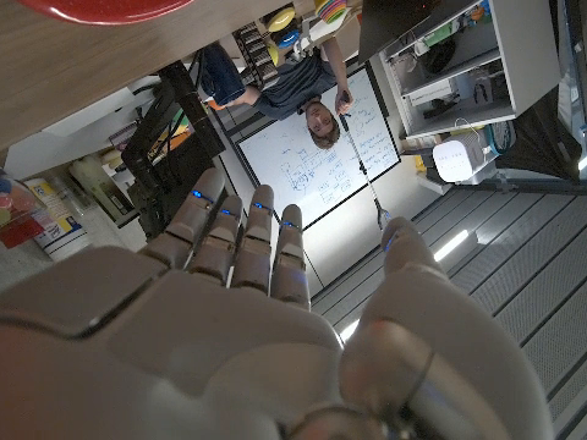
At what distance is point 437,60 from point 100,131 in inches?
87.87

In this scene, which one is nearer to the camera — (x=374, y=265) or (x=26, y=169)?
(x=26, y=169)

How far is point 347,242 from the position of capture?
2542 millimetres

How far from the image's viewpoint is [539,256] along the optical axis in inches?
64.23

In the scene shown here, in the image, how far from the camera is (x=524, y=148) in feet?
6.547

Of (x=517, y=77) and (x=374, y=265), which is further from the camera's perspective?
(x=374, y=265)

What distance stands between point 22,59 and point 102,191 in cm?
69.6

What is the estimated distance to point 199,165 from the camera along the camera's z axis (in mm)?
742

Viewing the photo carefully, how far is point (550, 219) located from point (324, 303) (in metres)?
1.735

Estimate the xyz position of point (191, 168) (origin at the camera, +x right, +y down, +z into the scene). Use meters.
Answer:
(-0.280, -0.132, 0.762)

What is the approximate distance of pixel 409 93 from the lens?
217.7 cm

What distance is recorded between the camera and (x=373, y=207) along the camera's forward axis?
100.91 inches

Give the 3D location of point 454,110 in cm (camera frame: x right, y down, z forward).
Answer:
(127.4, -79.7, 211.5)

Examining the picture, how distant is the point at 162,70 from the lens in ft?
1.555

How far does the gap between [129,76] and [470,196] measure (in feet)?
9.394

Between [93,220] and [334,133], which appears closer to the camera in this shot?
[93,220]

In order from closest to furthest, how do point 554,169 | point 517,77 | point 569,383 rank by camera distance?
point 569,383 → point 517,77 → point 554,169

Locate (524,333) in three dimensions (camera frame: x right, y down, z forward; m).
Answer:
(1.181, 0.536, 1.333)

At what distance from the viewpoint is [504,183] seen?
2302 mm

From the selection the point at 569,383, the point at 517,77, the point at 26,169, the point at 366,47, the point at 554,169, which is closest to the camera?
the point at 26,169

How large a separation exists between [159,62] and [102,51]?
0.103 metres

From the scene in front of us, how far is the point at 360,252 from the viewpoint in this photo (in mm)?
2589

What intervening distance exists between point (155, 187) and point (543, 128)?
2.419 metres
